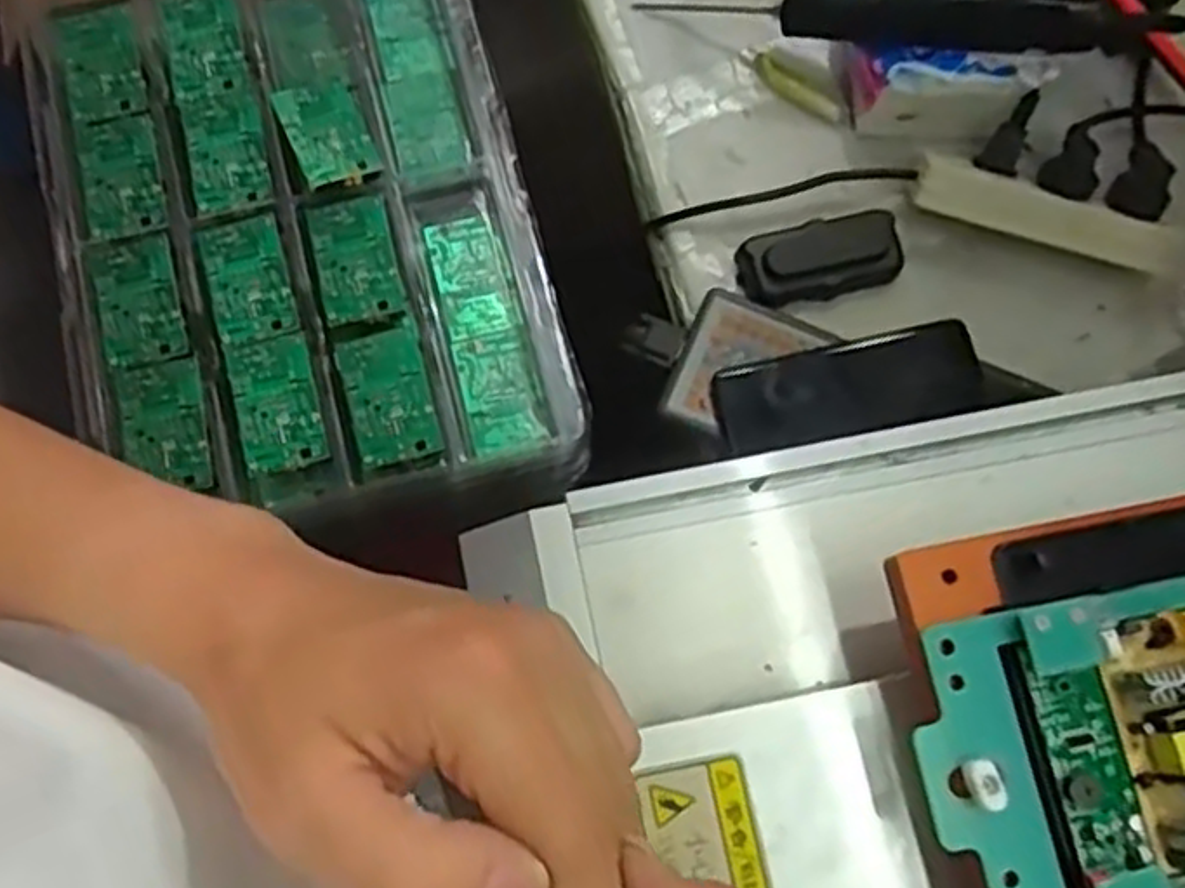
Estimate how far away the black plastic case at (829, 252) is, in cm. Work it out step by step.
Endpoints: (736, 281), (900, 241)
True span ≈ 11.5 cm
Apparent span = √((900 − 736)² + (281 − 241)²) = 169 px
Focal length ≈ 1020 px
Distance = focal length × true span ÷ apparent span = 1020 × 11.5 ÷ 169 = 69.4 cm
